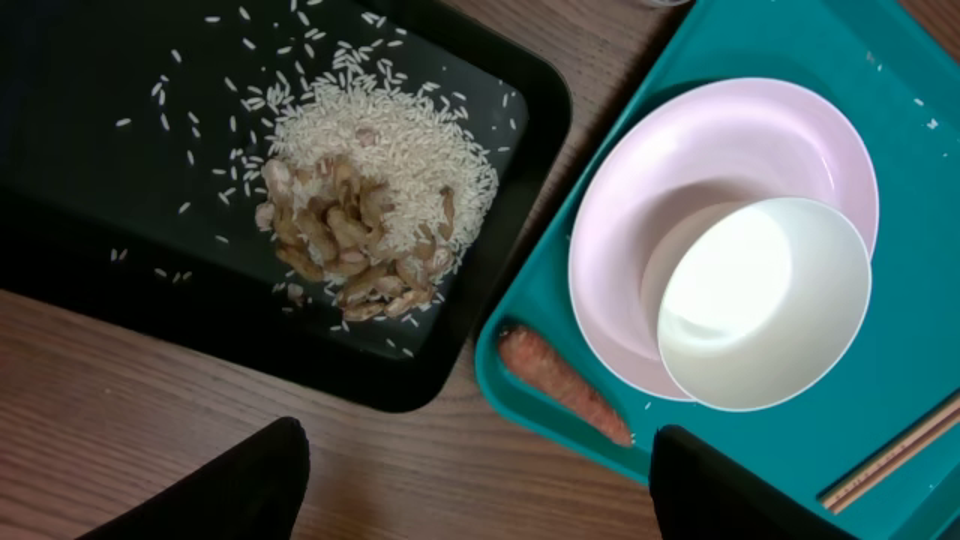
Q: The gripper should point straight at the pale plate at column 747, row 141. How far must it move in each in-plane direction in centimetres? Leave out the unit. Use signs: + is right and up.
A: [14.8, 1.9]
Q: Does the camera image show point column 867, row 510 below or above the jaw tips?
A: below
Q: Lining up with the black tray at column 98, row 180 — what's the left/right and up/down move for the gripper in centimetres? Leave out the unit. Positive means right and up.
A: [-18.5, 0.9]
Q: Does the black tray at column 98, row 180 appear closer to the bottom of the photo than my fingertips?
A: no
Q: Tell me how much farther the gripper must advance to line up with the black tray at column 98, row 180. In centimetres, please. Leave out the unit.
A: 15.8
